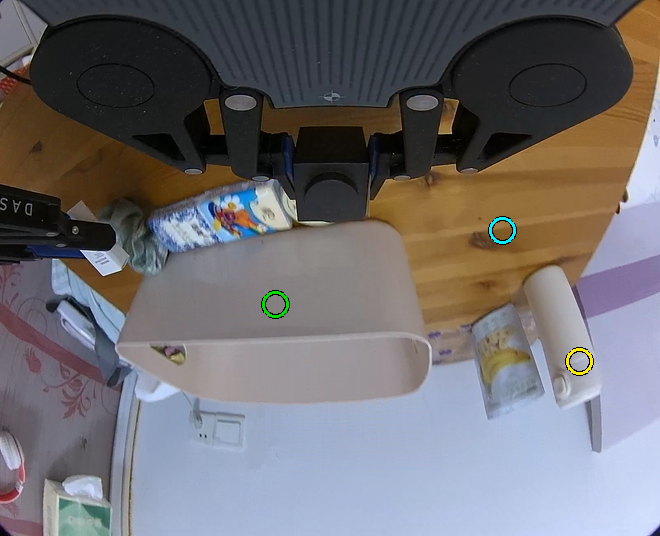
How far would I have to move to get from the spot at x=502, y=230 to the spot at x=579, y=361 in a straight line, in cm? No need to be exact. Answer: 18
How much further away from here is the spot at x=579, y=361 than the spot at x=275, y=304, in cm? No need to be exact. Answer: 4
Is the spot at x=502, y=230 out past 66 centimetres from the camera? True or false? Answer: false
